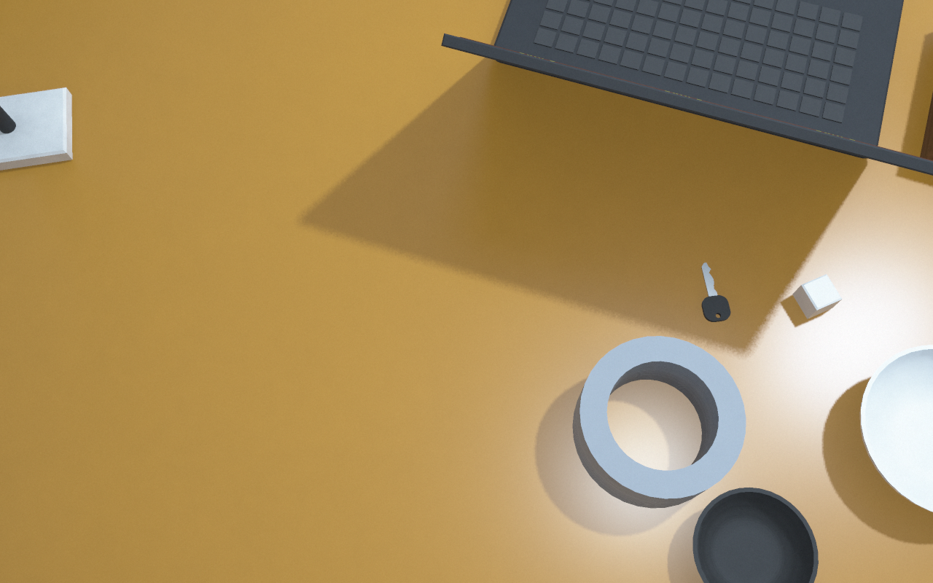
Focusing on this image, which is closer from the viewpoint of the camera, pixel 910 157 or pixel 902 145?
pixel 910 157

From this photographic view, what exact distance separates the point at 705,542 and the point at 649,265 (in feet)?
0.697

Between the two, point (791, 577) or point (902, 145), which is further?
point (902, 145)

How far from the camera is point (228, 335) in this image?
681 millimetres

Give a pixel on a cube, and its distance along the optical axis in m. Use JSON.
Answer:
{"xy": [817, 296], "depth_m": 0.665}

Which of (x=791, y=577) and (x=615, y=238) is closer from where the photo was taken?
(x=791, y=577)

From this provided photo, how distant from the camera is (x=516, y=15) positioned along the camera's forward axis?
0.772m

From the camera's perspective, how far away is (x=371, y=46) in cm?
77.6

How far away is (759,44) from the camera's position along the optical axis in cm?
75.9

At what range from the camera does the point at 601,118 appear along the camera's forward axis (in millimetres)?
748

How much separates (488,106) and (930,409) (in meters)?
0.415

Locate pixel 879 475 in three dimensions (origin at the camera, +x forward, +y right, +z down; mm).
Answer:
(640, 297, 132)

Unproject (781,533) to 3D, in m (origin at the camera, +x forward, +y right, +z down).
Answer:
(0.619, 0.219, 0.169)

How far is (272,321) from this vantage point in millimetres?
685

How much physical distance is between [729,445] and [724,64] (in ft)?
1.096

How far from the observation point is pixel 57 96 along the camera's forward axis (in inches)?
29.22

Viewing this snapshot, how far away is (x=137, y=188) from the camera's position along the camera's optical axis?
728mm

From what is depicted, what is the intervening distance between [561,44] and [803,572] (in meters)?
0.454

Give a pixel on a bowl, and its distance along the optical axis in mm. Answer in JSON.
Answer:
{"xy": [754, 540], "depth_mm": 620}
